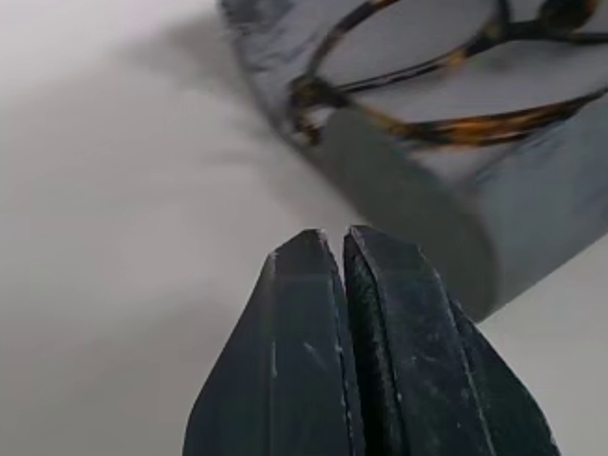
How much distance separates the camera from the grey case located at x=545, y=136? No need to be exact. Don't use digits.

Thirteen centimetres

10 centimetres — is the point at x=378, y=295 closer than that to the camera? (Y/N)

Y

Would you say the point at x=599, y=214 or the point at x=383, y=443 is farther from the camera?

The point at x=599, y=214

